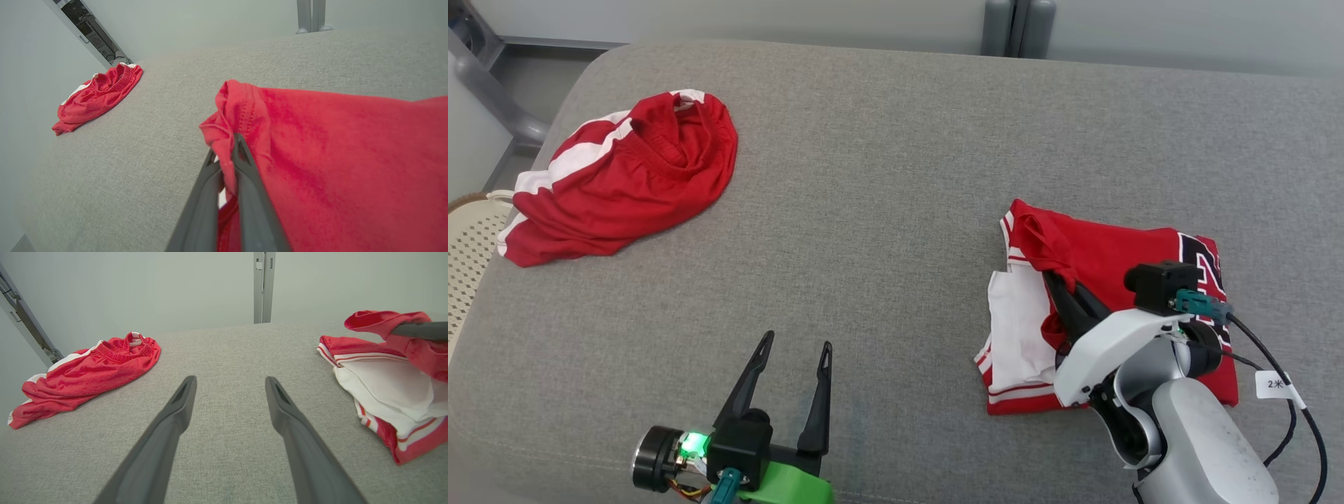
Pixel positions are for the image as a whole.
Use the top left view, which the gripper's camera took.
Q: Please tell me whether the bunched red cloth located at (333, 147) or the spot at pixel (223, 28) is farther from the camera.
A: The spot at pixel (223, 28).
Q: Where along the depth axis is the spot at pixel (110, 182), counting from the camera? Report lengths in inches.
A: 9.6 inches.
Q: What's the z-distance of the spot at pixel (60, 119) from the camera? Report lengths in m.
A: 0.388 meters.
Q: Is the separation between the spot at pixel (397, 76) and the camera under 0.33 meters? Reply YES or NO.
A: YES.
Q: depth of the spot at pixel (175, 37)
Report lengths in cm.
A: 80.6 centimeters.
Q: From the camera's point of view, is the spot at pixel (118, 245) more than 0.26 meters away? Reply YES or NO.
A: NO.
